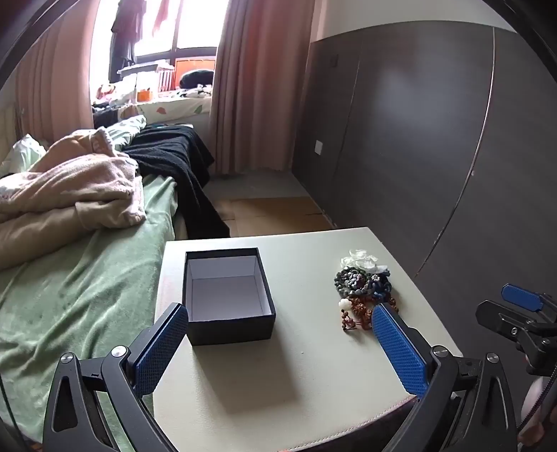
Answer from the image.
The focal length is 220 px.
So how far away from us is the point at 318,416 in this picture (meters)? The point at 318,416 sits about 0.170 m away.
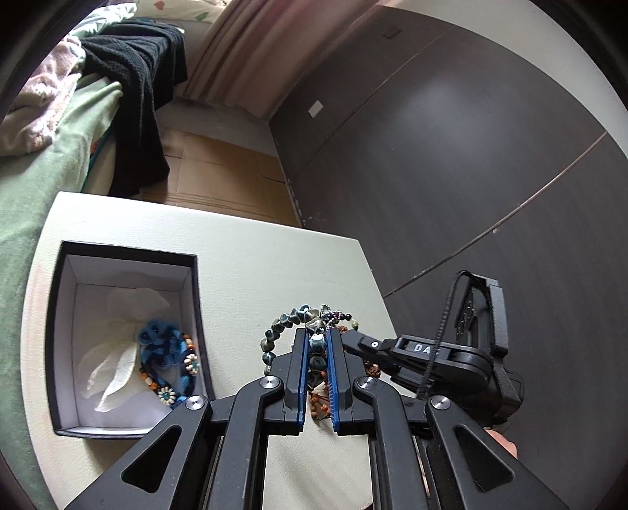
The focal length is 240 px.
So how far away from us is the point at 117,268 in this picture (meters)? The point at 117,268 sits about 0.127 m away.
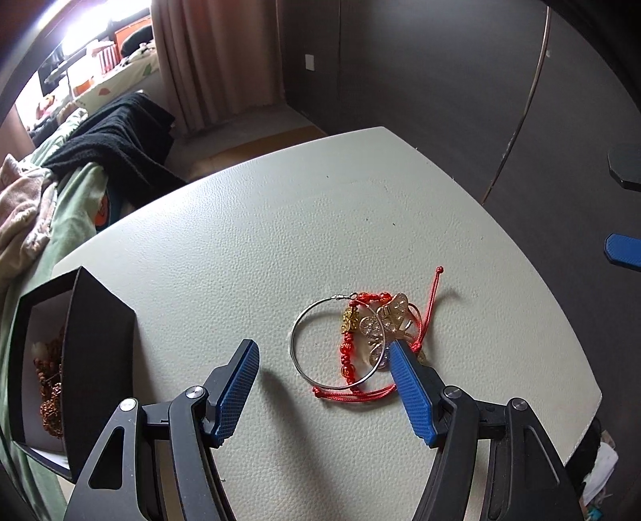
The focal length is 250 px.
So how far away from us is the point at 134,232 in this picture (meters)? The point at 134,232 sits about 0.175 m away.
